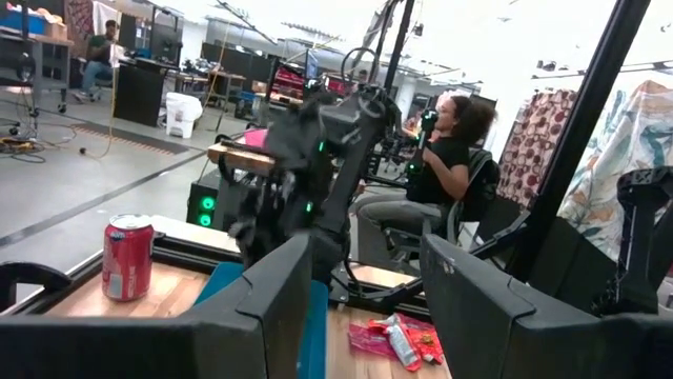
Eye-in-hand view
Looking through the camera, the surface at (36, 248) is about 1.94 metres away.
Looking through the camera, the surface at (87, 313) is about 0.48 metres away.
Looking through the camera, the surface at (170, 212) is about 2.80 metres away.
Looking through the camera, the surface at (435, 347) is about 0.57 metres away.
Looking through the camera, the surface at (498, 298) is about 0.07 metres away.
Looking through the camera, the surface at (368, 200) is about 2.29 metres away.
